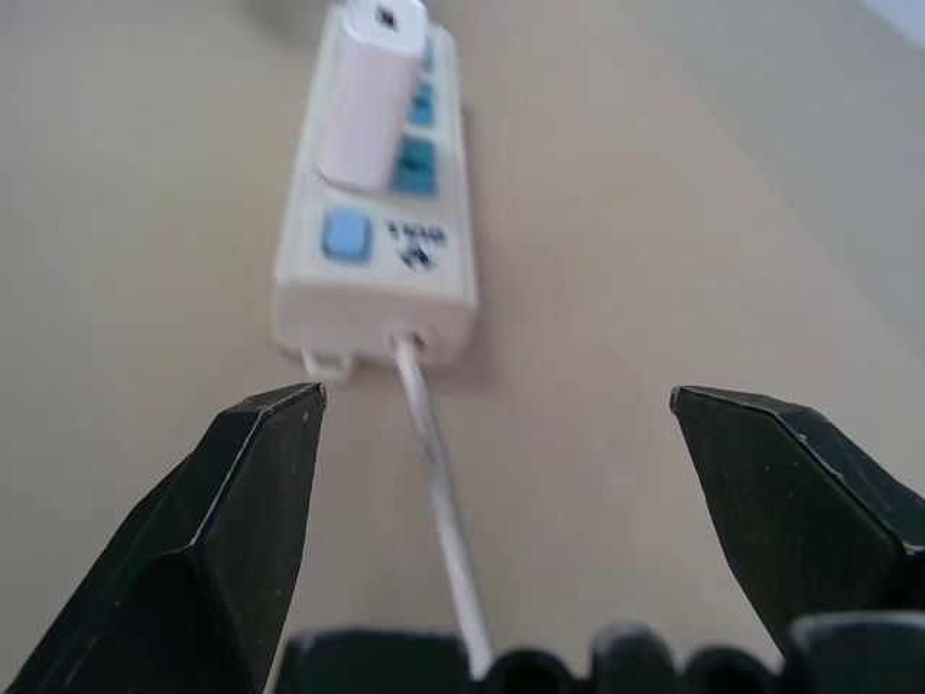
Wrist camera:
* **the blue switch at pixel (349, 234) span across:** 14 mm
